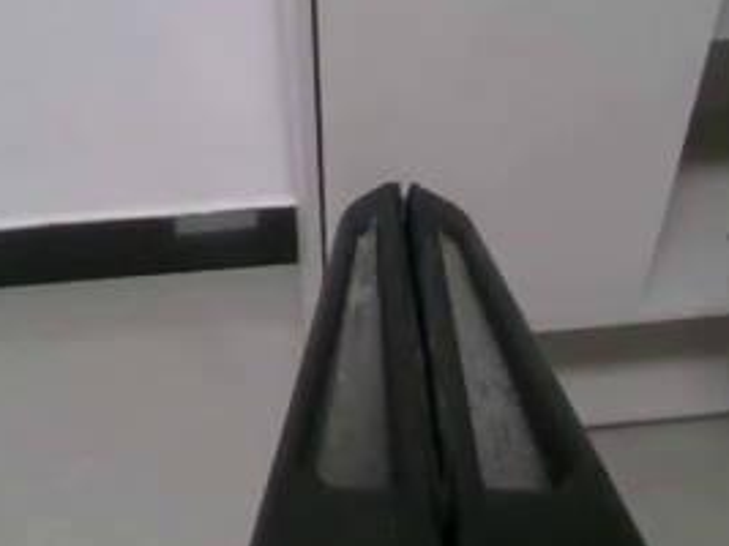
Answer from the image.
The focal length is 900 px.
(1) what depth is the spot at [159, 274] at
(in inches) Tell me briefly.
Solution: It's 32.7 inches away.
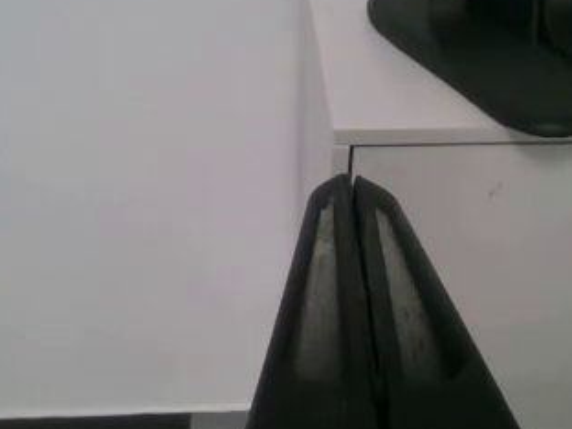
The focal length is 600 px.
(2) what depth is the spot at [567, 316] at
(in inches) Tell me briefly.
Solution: It's 15.2 inches away.
